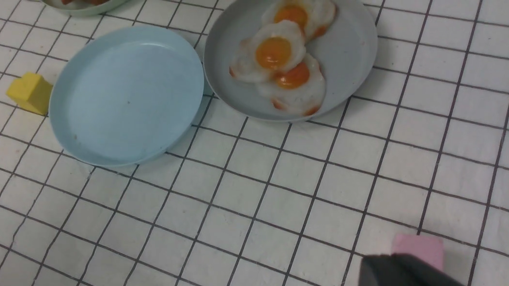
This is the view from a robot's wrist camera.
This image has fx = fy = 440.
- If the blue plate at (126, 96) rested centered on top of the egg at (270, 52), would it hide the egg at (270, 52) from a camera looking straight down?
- Yes
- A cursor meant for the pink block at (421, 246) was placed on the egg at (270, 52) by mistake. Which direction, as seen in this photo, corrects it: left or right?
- Right
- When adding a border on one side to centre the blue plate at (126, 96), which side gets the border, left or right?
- Left
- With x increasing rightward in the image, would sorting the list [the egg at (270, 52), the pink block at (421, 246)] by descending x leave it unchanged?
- No
